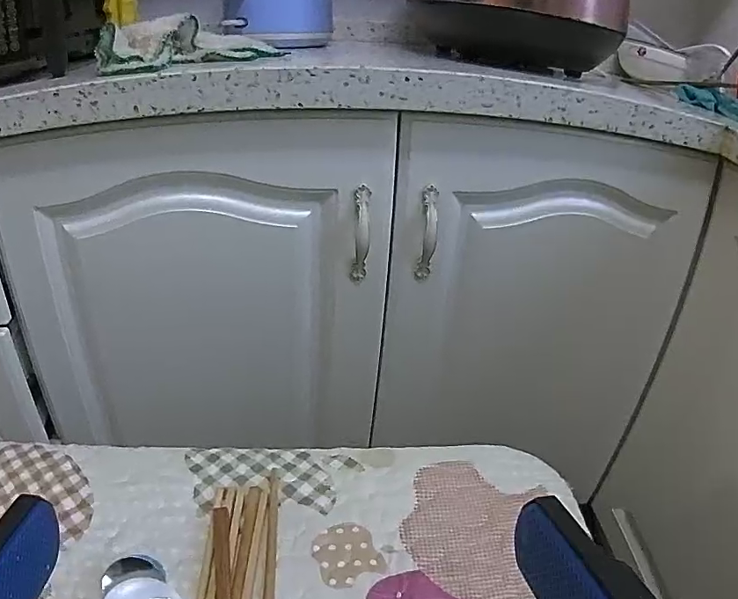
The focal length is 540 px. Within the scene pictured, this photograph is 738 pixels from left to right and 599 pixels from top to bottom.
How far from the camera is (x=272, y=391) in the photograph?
66.6 centimetres

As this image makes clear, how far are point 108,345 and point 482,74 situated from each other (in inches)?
20.43

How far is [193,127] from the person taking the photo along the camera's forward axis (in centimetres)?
48.5

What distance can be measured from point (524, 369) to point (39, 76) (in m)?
0.726

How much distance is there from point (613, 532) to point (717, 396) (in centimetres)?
35.4

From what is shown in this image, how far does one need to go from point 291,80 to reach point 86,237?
0.272m

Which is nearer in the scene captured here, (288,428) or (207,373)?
(207,373)

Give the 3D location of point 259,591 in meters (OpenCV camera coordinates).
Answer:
(-0.063, 0.179, 0.293)

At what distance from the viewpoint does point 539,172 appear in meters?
0.573

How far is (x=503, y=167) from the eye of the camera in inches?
22.18

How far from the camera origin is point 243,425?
68.9 cm

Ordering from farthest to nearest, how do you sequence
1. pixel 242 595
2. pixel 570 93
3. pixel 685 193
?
pixel 685 193 → pixel 570 93 → pixel 242 595

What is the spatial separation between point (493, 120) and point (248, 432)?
49.3 centimetres

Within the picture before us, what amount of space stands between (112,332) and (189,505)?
0.318m

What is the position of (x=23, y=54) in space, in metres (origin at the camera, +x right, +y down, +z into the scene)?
(-0.376, -0.293, 0.480)

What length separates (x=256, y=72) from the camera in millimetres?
454

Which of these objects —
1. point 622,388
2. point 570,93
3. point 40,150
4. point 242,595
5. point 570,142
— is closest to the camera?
point 242,595

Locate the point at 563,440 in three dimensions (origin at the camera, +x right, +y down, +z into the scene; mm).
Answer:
(318, 217, 813)

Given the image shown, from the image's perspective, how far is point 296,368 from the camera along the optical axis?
2.146ft

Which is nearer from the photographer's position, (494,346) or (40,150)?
(40,150)

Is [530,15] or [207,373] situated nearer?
[530,15]

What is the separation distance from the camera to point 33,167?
468 mm

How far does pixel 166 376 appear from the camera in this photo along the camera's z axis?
24.72 inches
